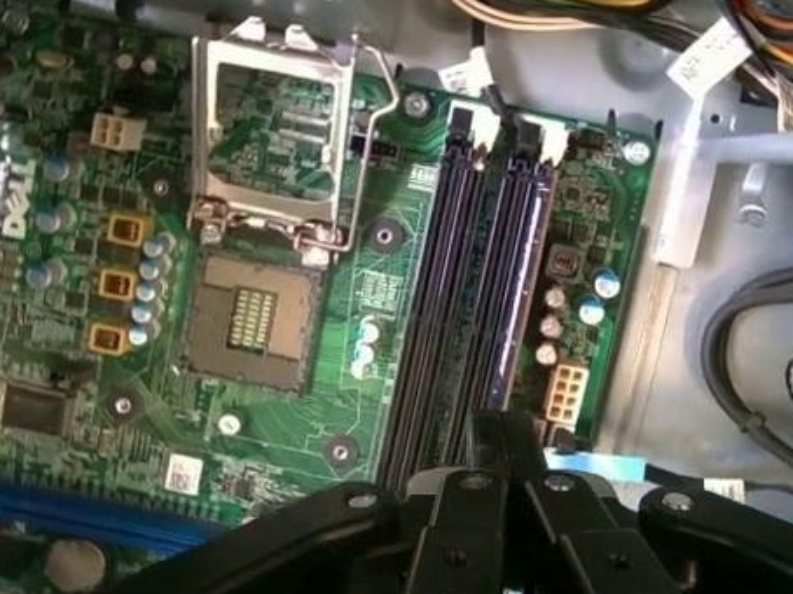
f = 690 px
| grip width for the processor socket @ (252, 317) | 4.1 centimeters |
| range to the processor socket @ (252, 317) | 22.7 centimeters |
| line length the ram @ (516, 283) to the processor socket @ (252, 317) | 8.8 centimeters |
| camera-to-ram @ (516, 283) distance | 21.2 centimeters |
